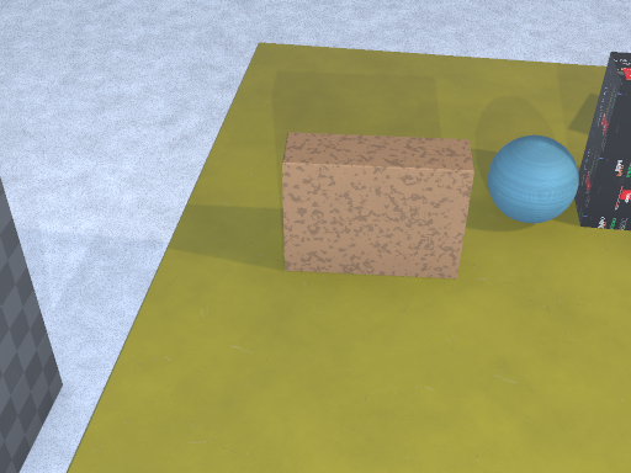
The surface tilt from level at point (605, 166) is 90 deg.
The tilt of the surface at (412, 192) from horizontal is 90 deg.
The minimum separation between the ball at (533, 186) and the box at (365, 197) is 39 millimetres.
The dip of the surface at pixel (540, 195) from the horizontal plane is 75 deg.
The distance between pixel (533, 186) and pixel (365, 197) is 133 millimetres.
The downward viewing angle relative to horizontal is 39 deg.
